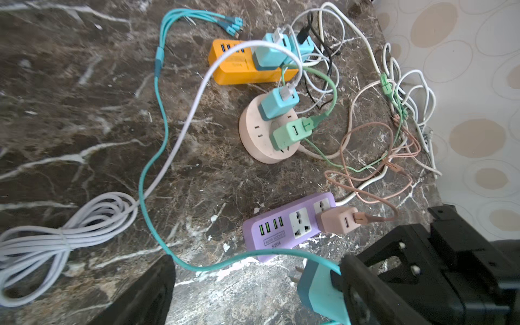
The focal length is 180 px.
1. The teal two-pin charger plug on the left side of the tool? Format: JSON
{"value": false}
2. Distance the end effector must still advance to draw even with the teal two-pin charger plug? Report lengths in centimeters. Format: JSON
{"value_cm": 3.5}
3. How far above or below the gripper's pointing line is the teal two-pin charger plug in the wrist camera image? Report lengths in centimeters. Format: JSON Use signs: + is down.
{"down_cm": 8.4}
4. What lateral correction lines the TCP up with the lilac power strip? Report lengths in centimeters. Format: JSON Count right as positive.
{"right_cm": -0.6}
